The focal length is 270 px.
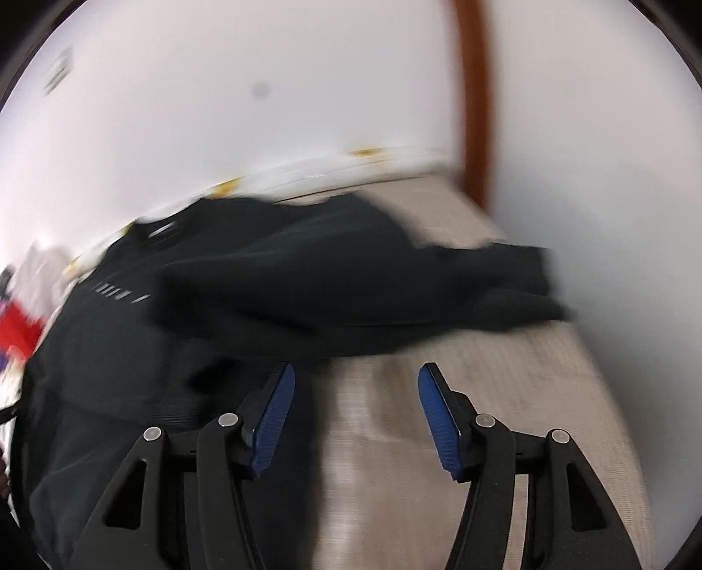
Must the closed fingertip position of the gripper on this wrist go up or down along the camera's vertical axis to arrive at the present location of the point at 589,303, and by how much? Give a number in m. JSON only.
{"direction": "up", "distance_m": 0.031}

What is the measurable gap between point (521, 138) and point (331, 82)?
12.79 inches

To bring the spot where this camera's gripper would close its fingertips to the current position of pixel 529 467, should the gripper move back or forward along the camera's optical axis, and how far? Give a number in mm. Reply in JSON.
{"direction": "back", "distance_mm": 76}

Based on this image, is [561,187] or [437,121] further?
[437,121]

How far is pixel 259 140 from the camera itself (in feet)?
1.272

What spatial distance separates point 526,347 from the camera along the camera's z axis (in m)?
0.199

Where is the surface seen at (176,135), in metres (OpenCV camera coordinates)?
(-0.319, -0.290, 0.335)

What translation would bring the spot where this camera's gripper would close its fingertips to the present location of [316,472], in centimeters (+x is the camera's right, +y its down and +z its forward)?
(-2.8, 8.1, 2.8)

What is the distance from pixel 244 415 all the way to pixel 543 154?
0.464 meters

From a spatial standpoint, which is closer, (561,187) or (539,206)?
(561,187)

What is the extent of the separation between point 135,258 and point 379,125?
47.4 cm

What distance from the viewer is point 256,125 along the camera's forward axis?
368 millimetres

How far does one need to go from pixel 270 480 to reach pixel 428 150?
538mm

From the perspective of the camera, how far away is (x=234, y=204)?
365mm

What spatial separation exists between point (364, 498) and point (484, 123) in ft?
1.821

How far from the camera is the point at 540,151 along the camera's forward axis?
0.975ft

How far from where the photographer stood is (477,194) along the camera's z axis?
1.612 ft

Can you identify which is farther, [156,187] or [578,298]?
[156,187]

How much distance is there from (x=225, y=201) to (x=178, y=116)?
20.2 centimetres

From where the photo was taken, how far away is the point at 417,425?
0.566 ft

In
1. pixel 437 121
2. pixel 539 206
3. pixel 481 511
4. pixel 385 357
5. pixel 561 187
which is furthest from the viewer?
pixel 437 121

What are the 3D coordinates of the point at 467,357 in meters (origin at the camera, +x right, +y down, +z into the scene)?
(0.090, 0.047, 0.204)

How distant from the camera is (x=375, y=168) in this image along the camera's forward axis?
16.52 inches

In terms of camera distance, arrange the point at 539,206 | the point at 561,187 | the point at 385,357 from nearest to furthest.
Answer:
the point at 385,357 → the point at 561,187 → the point at 539,206

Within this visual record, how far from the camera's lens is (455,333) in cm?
22.2

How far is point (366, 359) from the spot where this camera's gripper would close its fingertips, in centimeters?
8.7

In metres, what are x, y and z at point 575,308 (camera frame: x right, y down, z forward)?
(0.336, 0.014, 0.315)
